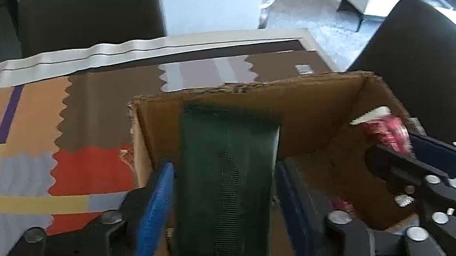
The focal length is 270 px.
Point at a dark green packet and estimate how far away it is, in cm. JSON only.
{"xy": [228, 147], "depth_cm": 12.4}
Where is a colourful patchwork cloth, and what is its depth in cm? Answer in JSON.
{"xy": [22, 157], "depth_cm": 31.0}
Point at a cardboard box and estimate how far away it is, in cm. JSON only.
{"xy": [315, 107], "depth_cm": 26.1}
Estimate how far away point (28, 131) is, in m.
0.342
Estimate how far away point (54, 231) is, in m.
0.249
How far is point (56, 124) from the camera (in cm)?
35.9
